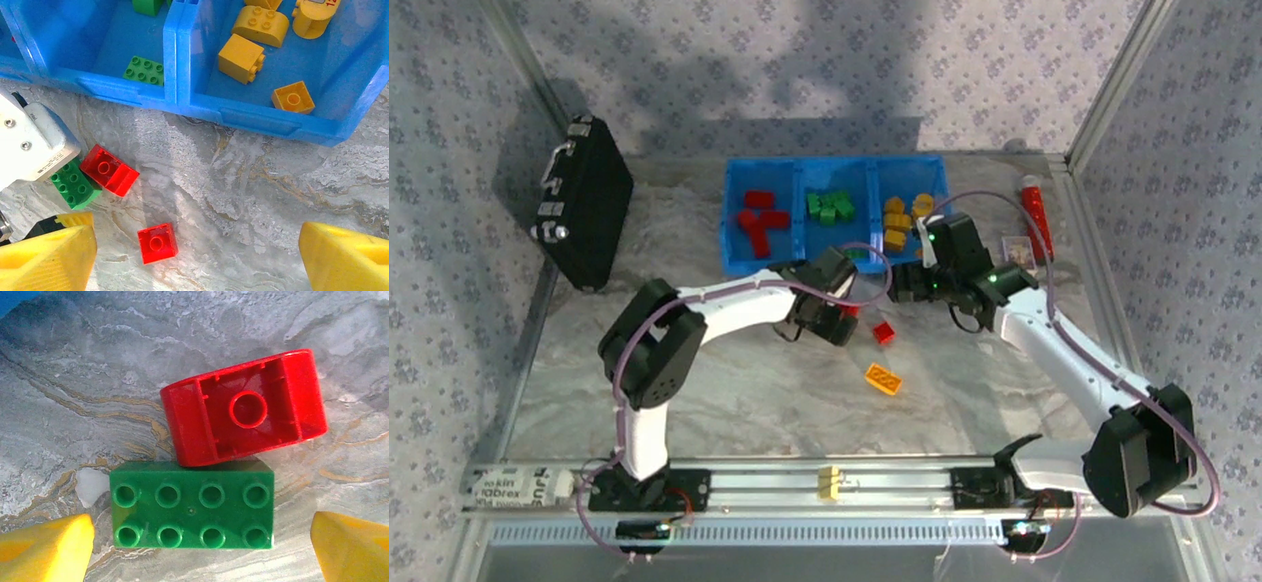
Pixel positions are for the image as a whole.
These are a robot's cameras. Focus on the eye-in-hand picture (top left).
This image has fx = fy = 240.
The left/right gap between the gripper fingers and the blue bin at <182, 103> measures 1.2 centimeters left.
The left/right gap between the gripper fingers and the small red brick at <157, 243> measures 3.7 centimeters left.
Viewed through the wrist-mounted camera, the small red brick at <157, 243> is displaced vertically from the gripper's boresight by 11.3 centimeters down.
